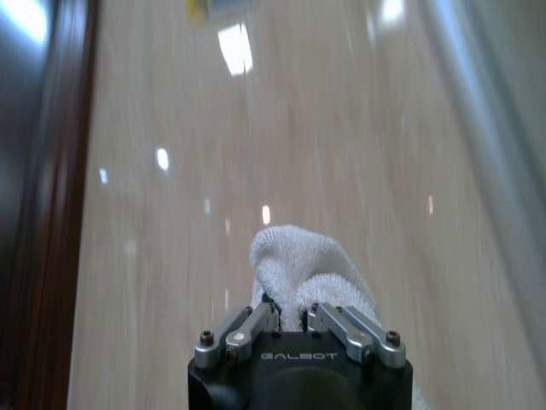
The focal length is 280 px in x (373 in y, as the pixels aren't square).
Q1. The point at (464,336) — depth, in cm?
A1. 27.9 cm.

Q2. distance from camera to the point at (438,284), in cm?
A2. 29.5 cm.

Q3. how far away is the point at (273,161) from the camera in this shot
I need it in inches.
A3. 14.2 in.

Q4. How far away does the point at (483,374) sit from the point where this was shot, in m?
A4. 0.269 m.

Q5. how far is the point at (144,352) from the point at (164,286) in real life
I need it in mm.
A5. 60 mm.

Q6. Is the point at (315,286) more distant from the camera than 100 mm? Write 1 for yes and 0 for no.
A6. 1

